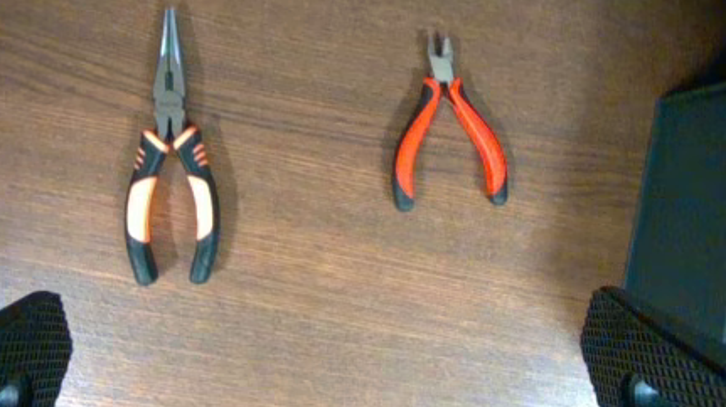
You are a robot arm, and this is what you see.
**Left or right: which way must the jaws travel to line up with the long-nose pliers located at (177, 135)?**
It's left for the long-nose pliers located at (177, 135).

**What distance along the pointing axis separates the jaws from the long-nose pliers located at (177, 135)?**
216 mm ahead.

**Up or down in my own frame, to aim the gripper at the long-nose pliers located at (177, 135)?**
Shift down.

